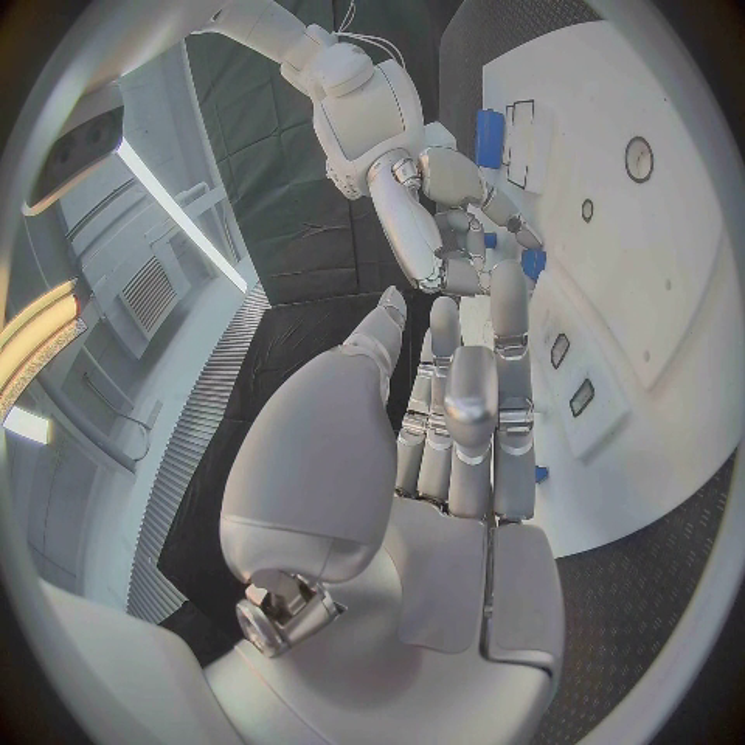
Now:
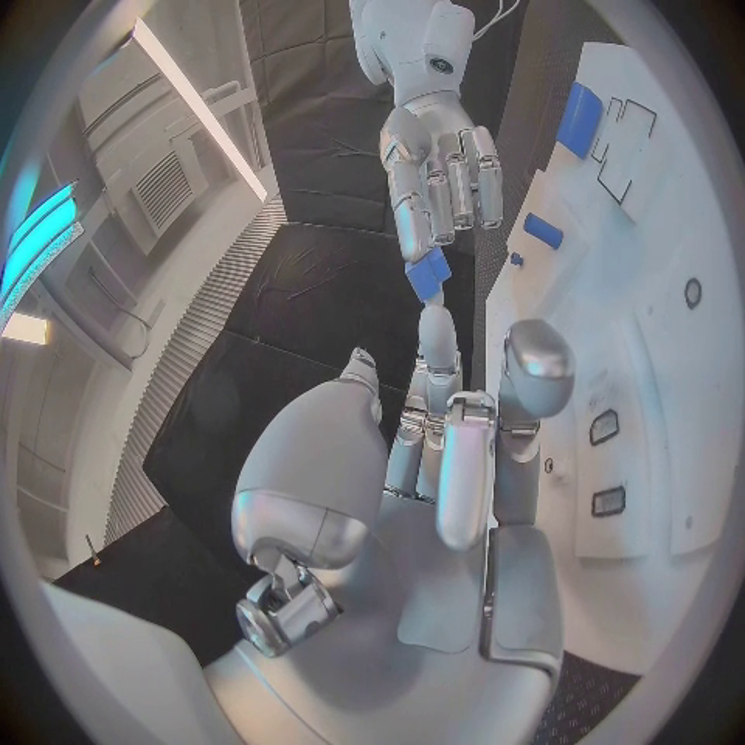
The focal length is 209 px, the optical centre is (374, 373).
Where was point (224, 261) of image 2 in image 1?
[215, 354]
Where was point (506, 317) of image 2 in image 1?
[475, 322]
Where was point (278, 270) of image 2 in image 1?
[268, 354]
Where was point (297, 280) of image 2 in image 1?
[287, 358]
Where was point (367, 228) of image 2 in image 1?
[344, 295]
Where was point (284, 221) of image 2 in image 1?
[267, 306]
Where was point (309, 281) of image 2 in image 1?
[299, 357]
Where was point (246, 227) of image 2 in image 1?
[232, 319]
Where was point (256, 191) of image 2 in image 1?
[237, 284]
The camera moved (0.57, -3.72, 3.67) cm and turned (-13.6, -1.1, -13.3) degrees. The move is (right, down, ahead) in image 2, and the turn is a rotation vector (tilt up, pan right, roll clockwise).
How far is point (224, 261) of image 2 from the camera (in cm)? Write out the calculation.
Same point in image 1: (215, 354)
Lens distortion: too large to triangulate
Depth by eye ≈ 119.5 cm
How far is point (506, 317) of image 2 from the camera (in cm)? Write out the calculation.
Same point in image 1: (475, 322)
Lens distortion: too large to triangulate
Depth by eye ≈ 26.5 cm
